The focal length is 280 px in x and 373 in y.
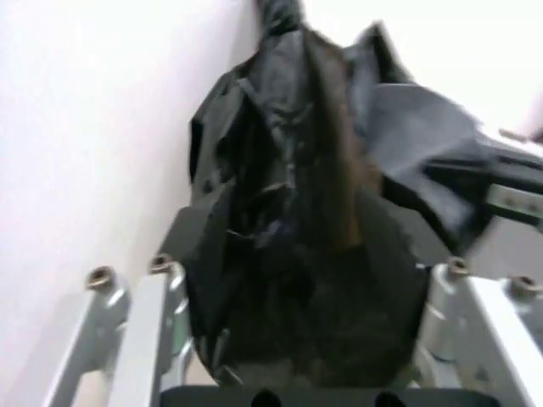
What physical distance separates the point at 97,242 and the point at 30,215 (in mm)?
58

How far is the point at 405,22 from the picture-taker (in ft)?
1.434

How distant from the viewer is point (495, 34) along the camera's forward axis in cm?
59.8

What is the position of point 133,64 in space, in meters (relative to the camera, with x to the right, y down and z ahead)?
(-0.131, -0.099, 0.258)

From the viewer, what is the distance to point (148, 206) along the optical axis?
1.000 feet

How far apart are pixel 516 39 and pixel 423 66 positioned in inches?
14.88

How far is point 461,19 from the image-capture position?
513mm

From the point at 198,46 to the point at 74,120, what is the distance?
128mm

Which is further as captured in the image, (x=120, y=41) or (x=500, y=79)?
(x=500, y=79)

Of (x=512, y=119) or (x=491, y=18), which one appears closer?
(x=491, y=18)

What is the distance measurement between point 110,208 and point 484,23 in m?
0.717

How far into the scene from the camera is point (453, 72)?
1.814 ft

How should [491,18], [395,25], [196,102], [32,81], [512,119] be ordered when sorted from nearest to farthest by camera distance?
1. [32,81]
2. [196,102]
3. [395,25]
4. [491,18]
5. [512,119]

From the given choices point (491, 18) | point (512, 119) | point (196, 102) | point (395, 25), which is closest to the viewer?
point (196, 102)

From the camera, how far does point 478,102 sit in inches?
25.62

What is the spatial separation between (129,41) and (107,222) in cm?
13.8

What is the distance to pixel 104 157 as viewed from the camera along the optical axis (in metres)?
0.267

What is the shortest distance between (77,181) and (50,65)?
7.8 centimetres

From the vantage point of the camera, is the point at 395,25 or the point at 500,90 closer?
the point at 395,25

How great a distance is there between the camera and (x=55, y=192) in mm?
254

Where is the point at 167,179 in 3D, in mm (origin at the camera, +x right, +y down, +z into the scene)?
(-117, -21, 307)

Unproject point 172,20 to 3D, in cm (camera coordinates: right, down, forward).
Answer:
(-9.6, -13.3, 26.5)

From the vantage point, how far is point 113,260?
0.988 ft
